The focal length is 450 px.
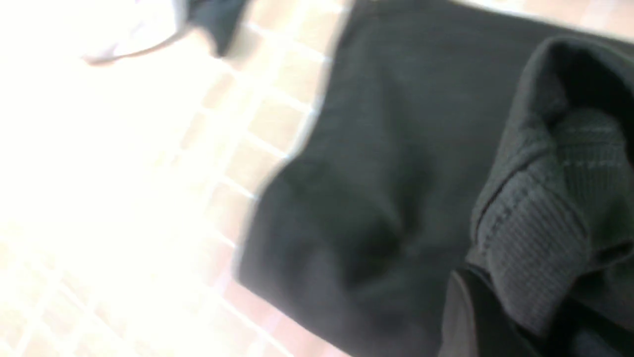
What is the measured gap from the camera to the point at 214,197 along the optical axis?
0.357m

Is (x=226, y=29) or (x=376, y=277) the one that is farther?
(x=226, y=29)

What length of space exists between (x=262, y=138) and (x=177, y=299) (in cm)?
14.2

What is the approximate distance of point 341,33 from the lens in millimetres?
336

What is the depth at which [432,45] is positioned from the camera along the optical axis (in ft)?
1.029

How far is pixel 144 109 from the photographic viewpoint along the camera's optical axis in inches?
15.61

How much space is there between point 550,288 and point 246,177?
11.27 inches

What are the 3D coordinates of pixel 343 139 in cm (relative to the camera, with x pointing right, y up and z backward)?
(1.2, 3.3, -31.8)

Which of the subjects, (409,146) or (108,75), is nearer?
(409,146)

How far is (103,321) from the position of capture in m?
0.370

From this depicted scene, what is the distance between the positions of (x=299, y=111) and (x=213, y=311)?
0.541ft

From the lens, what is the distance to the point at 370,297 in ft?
0.932

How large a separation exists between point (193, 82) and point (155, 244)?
0.454 feet

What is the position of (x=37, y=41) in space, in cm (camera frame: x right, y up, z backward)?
(-29.6, 14.9, -46.1)

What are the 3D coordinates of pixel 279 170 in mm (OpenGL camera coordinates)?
(-35, 12, -333)

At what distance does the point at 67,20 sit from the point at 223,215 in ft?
0.919

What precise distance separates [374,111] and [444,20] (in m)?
0.081

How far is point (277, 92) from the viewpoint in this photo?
1.170 ft

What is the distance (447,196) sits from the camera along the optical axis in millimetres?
285

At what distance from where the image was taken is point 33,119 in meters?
0.442
